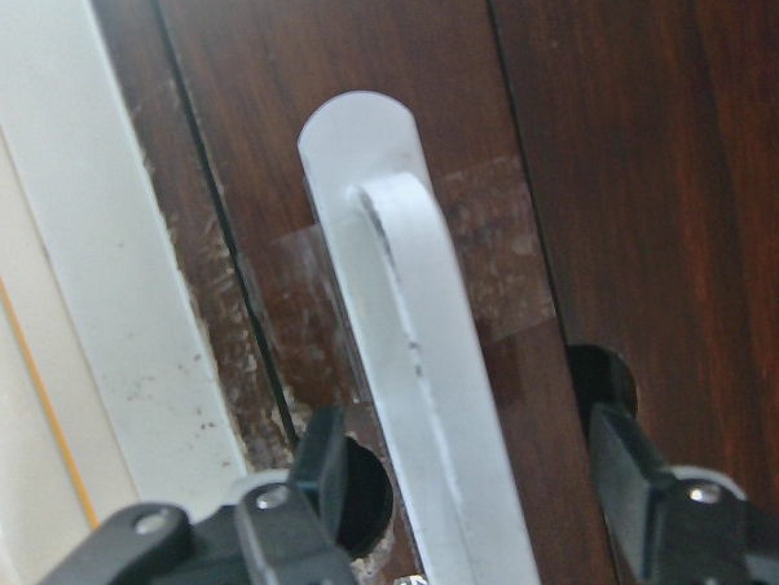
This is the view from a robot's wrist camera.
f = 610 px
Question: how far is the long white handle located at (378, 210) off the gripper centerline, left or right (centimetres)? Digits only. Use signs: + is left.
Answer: +2.1

